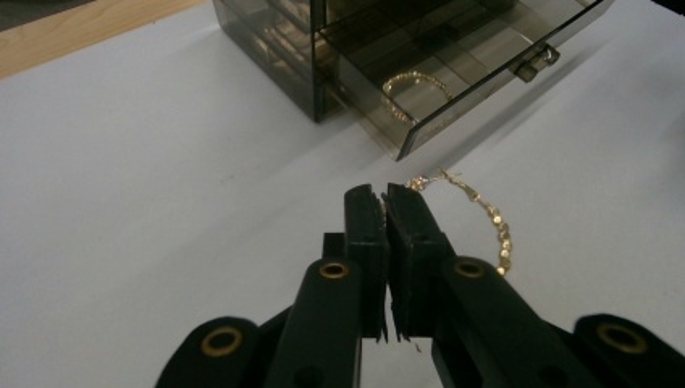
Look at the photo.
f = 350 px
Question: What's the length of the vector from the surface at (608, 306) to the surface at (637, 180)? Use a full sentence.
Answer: A straight line from the surface at (608, 306) to the surface at (637, 180) would be 9.9 centimetres long.

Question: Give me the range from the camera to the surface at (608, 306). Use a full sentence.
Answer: The distance between the lens and the surface at (608, 306) is 19.2 centimetres.

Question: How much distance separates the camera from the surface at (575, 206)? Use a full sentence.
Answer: The image puts the surface at (575, 206) at a depth of 22.3 centimetres.

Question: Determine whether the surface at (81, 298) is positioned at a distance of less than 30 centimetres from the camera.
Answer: Yes

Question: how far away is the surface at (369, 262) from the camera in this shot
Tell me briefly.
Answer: The surface at (369, 262) sits 7.7 centimetres from the camera.

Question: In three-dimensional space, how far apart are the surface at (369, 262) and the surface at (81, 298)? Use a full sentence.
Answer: The straight-line distance between the surface at (369, 262) and the surface at (81, 298) is 18.1 centimetres.

